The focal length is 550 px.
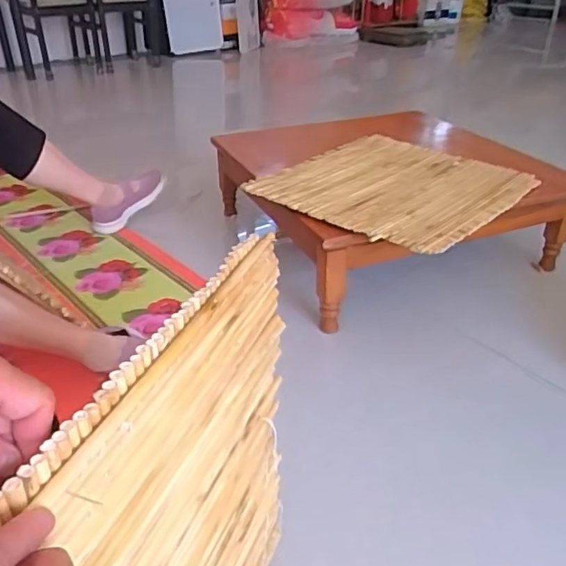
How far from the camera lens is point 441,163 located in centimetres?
123.8

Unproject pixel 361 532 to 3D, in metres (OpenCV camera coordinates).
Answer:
(0.110, 0.347, 0.763)

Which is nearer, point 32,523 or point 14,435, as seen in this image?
point 32,523

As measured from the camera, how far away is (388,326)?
1.110 m

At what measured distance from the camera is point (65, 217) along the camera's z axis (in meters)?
1.508

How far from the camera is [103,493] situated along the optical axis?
290mm

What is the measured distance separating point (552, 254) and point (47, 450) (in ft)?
4.253

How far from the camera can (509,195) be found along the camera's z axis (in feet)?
3.673

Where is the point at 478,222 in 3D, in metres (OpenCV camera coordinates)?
(0.364, -0.112, 1.021)

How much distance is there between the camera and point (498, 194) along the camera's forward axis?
3.641ft

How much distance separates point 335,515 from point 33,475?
625 mm

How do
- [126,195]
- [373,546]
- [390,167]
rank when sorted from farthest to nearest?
[126,195], [390,167], [373,546]

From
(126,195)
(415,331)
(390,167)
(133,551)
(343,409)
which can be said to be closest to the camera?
(133,551)

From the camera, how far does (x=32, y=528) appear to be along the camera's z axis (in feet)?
0.755

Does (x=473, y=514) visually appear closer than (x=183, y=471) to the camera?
No

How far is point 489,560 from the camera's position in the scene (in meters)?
0.707

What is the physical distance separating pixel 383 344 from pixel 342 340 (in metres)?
0.081

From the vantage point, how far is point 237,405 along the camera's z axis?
0.452 metres

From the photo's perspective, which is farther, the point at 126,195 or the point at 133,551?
the point at 126,195

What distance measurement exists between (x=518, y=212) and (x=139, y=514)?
1.032 metres

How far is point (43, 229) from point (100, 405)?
1.319m

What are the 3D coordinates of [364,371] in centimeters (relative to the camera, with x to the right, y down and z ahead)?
(15.0, 16.4, 101.7)

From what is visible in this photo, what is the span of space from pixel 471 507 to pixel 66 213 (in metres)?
1.251
